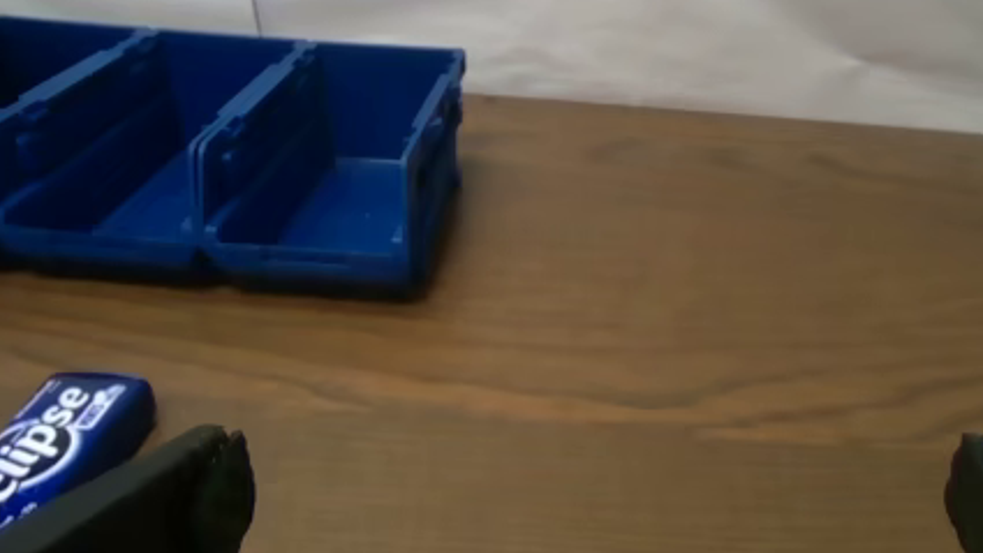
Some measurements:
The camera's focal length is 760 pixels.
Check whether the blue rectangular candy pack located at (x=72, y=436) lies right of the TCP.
no

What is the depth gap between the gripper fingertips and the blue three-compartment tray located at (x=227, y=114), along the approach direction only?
Close to 267 millimeters.

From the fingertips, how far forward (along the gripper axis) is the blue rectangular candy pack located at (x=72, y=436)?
About 119 millimeters.

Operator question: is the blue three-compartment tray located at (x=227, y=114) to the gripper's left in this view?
yes

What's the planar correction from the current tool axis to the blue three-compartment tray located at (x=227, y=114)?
Move 189 millimeters to the left and 62 millimeters down.

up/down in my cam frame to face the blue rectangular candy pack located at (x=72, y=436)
Go down.

